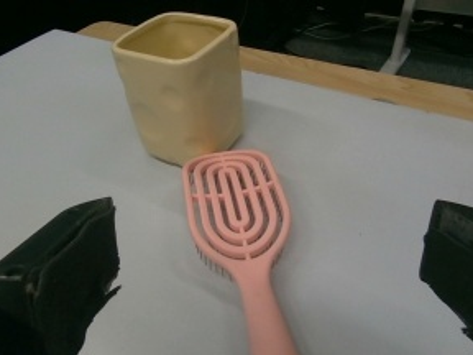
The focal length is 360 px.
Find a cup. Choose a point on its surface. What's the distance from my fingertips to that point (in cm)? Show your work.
Where the fingertips would meet: at (260, 224), depth ~ 11.2 cm
Cup: at (201, 84), depth ~ 26.7 cm
Forward = object depth - fingertip depth = 26.7 - 11.2 = 15.5 cm
Right of the fingertips ~ -3.2 cm
Down from the fingertips ~ -9.3 cm
Straight-line distance = sqrt(forward**2 + right**2 + down**2) = sqrt(15.5**2 + (-3.2)**2 + (-9.3)**2) = 18.4 cm
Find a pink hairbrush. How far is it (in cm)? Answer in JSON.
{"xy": [238, 216], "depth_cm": 25.5}
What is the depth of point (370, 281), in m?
0.245
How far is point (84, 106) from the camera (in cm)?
42.8
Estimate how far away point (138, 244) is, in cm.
28.3
